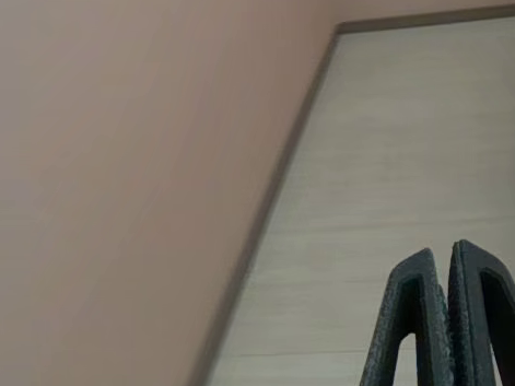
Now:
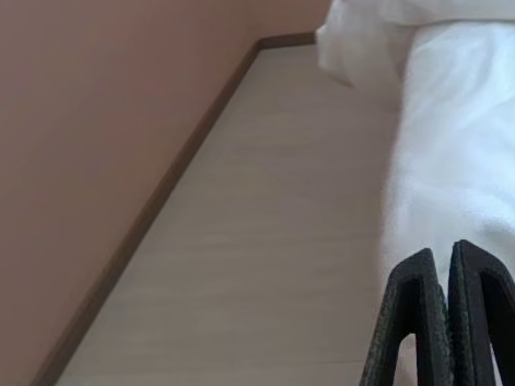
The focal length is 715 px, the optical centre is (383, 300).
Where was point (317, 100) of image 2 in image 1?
[416, 84]
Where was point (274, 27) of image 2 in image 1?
[356, 13]
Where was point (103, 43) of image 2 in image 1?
[236, 18]
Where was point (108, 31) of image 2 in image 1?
[239, 6]
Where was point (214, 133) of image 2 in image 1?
[316, 117]
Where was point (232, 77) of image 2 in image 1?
[322, 60]
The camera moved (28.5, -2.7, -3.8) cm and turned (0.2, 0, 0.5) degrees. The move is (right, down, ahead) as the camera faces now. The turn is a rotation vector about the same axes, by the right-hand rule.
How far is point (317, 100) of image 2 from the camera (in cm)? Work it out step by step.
Same point in image 1: (416, 84)
Lens distortion: small
Corrected for the turn = (416, 84) rotated by (-0.2, 0, -0.5) degrees = (414, 86)
Disparity in x = 414 - 317 = 97 px
Pixels from centre = 414 - 383 = 31 px
Depth = (focal length × move right - pixels from centre × move ahead) / disparity = (715 × 28.5 - 31 × (-3.8)) / 97 = (20377.5 - (-117.8)) / 97 = 20495.3 / 97 = 211.3 cm
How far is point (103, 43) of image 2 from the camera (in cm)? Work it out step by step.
Same point in image 1: (236, 18)
Lens distortion: small
Corrected for the turn = (236, 18) rotated by (-0.2, 0, -0.5) degrees = (234, 22)
Disparity in x = 234 - 103 = 131 px
Pixels from centre = 234 - 383 = -149 px
Depth = (focal length × move right - pixels from centre × move ahead) / disparity = (715 × 28.5 - (-149) × (-3.8)) / 131 = (20377.5 - 566.2) / 131 = 19811.3 / 131 = 151.2 cm
